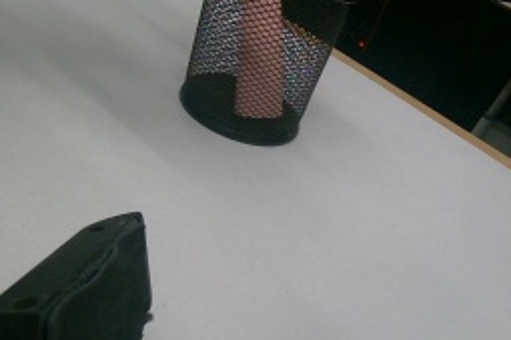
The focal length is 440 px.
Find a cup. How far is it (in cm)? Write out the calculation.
Position in the image: (263, 55)
Edges: (197, 32), (325, 64)
Apparent size = √((325 − 197)² + (64 − 32)²) = 132 px
Real size ≈ 7.7 cm
Distance = focal length × real size / apparent size = 440 × 7.7 / 132 = 25.7 cm
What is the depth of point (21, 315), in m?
0.056
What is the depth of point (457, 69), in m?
1.604
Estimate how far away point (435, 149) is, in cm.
37.8
